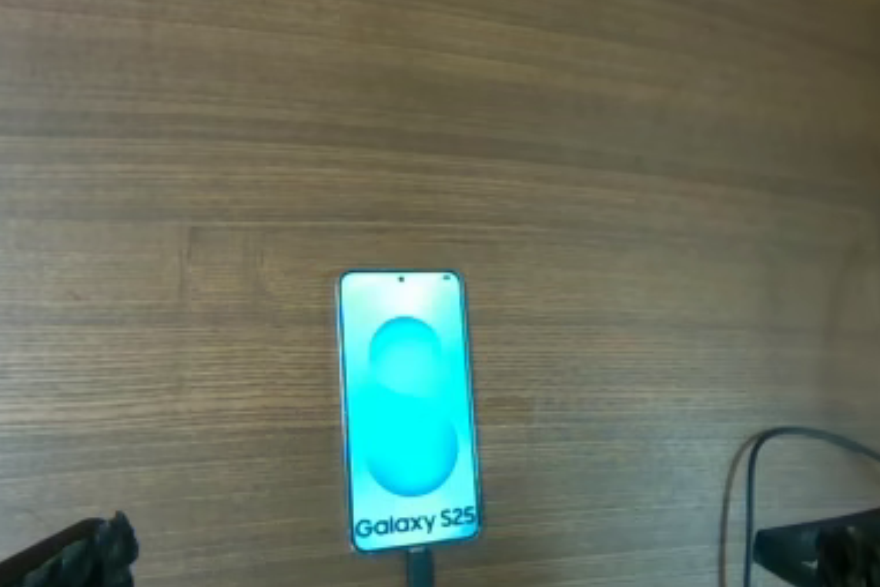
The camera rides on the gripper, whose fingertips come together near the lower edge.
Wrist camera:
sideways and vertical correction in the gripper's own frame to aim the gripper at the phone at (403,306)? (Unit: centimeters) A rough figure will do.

5 to the left / 11 down

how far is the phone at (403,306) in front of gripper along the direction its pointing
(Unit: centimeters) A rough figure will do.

29

